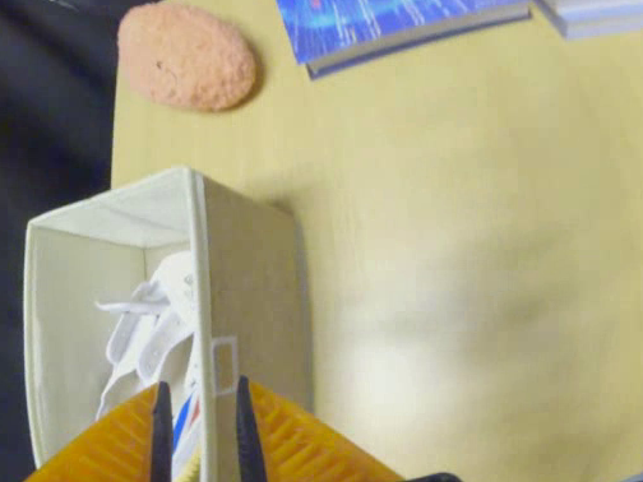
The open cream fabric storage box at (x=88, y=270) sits 32.9 centimetres from the camera.
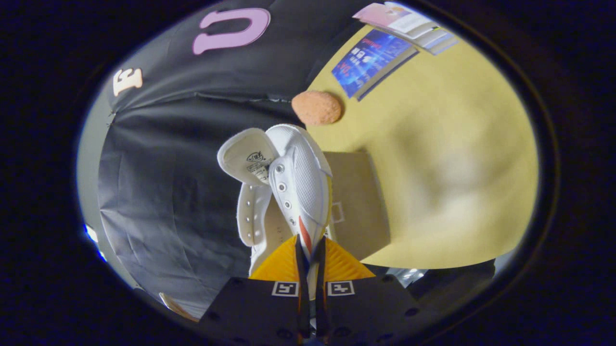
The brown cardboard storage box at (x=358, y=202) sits 29.9 centimetres from the camera.
